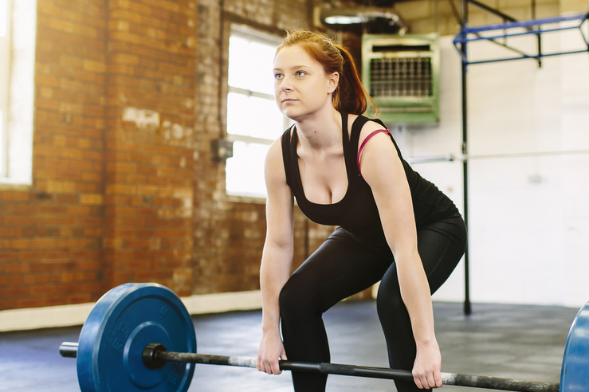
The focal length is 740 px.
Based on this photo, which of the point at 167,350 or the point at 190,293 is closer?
the point at 167,350

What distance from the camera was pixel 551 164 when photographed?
758 cm

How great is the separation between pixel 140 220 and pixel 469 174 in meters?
3.88

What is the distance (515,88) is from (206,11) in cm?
340

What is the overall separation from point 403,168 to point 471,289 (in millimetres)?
6620

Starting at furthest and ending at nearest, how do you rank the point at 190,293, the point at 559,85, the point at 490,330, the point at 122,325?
the point at 559,85 > the point at 190,293 > the point at 490,330 > the point at 122,325

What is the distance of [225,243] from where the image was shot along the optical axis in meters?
6.91

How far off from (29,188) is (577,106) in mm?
5107

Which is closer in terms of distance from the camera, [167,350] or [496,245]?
[167,350]

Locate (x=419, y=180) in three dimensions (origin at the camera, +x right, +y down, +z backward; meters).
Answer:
(0.33, -0.04, -1.96)

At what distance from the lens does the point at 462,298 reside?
8208mm

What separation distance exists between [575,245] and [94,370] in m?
6.08

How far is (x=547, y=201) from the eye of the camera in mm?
7626

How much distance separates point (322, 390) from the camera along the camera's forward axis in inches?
81.6

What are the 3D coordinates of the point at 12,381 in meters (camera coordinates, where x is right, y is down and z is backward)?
(-1.24, 0.82, -3.31)

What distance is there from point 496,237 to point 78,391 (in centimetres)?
579

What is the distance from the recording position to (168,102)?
6220 mm

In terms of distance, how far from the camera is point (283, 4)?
7693 millimetres

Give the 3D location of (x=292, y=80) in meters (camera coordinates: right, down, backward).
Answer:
(0.00, -0.27, -1.78)

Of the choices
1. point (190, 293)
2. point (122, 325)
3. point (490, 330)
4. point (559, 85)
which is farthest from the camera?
point (559, 85)

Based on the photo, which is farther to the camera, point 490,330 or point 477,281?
point 477,281

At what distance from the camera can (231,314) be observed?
6573mm

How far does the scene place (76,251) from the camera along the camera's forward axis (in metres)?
5.62
